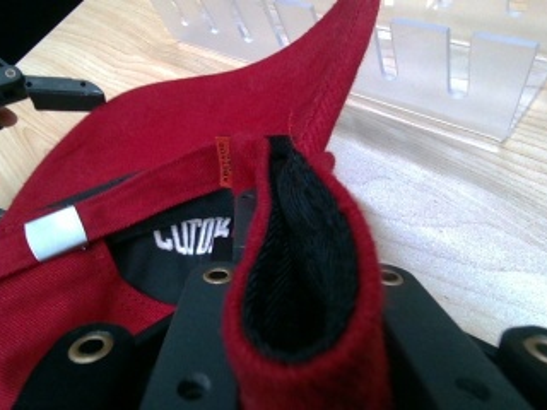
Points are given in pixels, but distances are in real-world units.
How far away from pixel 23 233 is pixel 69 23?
16.15 inches

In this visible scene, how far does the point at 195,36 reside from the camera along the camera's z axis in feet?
1.065

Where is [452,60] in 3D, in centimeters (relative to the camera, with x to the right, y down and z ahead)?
(8.6, -7.0, 18.4)

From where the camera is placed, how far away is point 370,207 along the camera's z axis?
0.215 metres

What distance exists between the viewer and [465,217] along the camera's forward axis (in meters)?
0.197

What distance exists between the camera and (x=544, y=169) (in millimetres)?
197

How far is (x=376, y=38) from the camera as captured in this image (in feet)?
0.659

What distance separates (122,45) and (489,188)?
14.39 inches

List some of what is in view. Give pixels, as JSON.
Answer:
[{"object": "clear plastic slotted rack", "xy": [445, 69]}]

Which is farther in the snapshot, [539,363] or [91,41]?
[91,41]

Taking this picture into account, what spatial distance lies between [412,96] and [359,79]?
0.115 feet

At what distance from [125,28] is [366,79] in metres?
0.296

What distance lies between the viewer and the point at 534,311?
0.170 metres

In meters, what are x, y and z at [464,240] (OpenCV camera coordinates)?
(0.096, 0.018, 0.193)

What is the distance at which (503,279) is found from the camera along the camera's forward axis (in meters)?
0.180

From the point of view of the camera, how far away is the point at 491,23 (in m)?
0.226

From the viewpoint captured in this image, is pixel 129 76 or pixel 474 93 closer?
pixel 474 93

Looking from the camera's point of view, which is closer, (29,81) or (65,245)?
(65,245)
